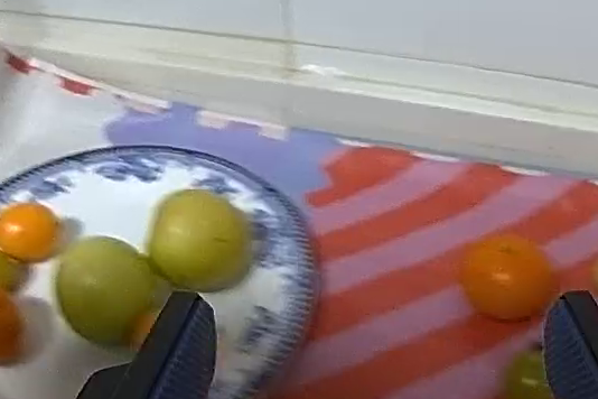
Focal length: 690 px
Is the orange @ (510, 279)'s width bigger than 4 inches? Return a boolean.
False
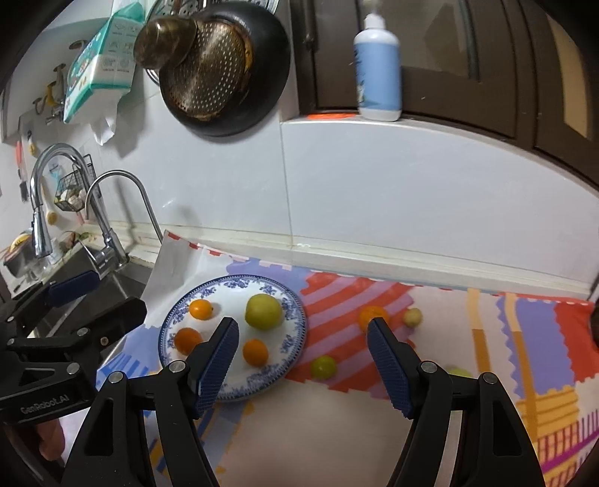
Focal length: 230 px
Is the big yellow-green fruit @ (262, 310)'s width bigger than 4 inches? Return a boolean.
False
